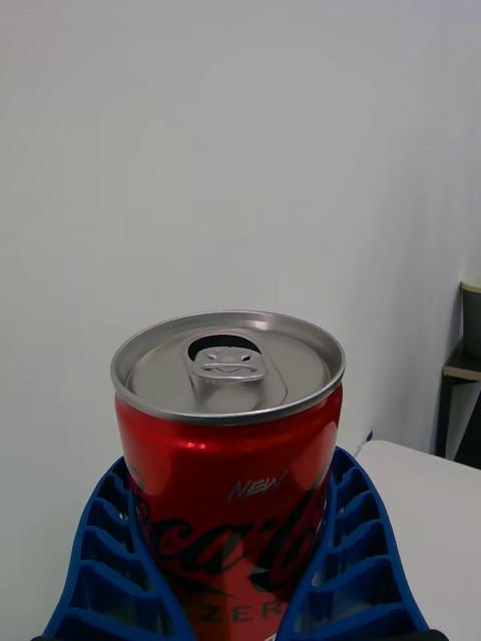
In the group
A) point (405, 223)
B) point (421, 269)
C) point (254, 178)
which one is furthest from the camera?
point (421, 269)

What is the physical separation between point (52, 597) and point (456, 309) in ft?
4.445

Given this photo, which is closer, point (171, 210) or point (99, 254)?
point (99, 254)

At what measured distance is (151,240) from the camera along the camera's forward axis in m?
0.283

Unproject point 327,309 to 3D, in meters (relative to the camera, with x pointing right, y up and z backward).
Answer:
(0.118, 0.017, -0.527)

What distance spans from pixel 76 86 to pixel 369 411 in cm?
68.4

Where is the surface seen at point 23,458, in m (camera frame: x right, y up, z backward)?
(-0.129, -0.081, -0.234)

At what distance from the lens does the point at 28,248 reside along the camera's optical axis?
0.716 ft

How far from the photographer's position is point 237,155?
0.341 meters

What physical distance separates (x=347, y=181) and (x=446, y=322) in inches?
33.92

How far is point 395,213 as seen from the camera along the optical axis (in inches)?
26.86

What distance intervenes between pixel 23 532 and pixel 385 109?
665mm

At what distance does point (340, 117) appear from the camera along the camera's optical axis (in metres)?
0.478

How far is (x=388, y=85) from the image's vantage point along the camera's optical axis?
22.88 inches

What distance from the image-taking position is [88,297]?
0.252 metres

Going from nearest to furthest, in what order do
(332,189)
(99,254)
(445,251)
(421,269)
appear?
(99,254) < (332,189) < (421,269) < (445,251)

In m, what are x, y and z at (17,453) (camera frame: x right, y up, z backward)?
(-0.131, -0.077, -0.231)

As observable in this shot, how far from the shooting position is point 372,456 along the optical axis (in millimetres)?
687

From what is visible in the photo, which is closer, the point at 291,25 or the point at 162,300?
the point at 162,300

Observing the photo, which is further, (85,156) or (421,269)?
(421,269)

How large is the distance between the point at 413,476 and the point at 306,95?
575 mm

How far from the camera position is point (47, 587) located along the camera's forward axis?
0.854 ft

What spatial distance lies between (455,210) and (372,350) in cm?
62.9
